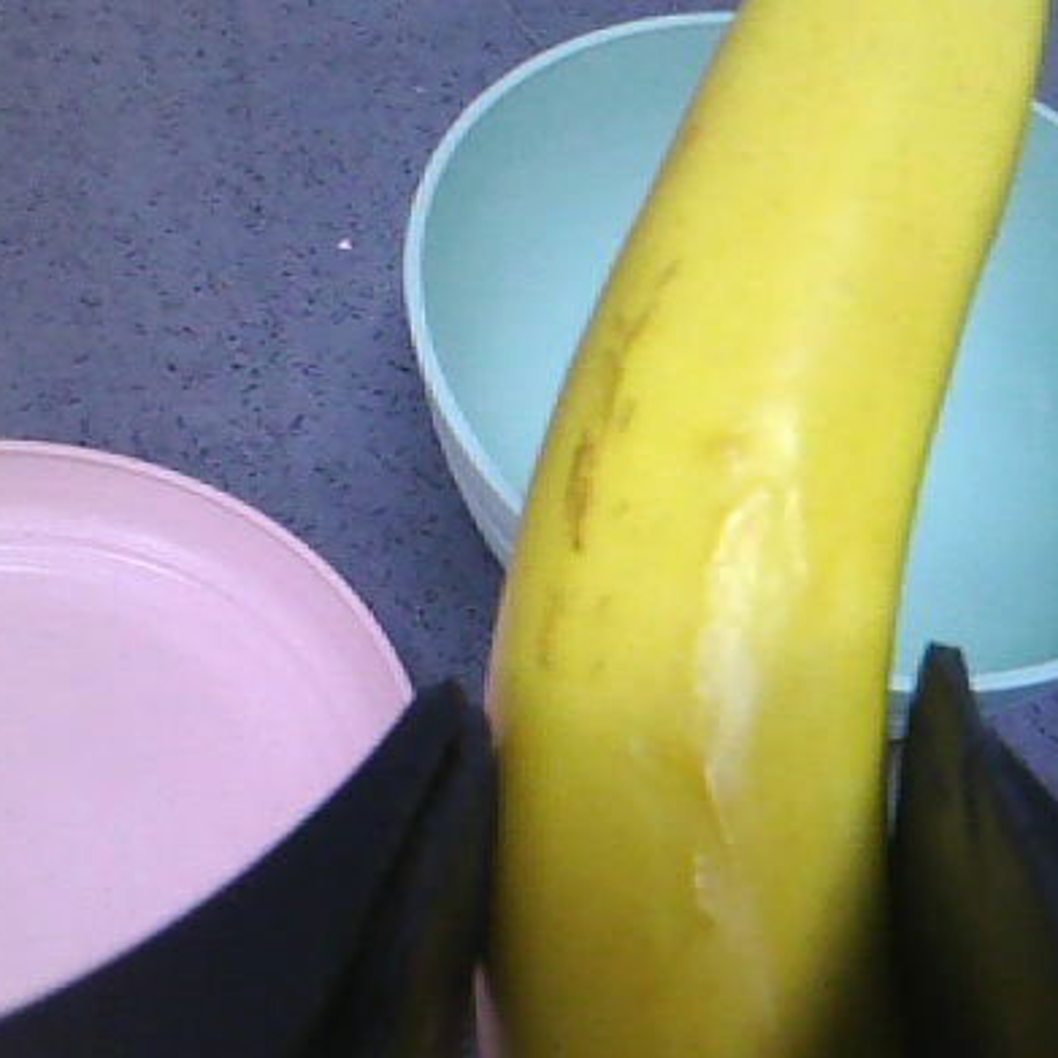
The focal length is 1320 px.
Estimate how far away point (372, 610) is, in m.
0.34
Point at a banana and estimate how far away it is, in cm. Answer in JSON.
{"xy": [685, 1007], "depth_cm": 10.5}
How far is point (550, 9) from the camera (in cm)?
49.3
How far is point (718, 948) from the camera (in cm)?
10.6
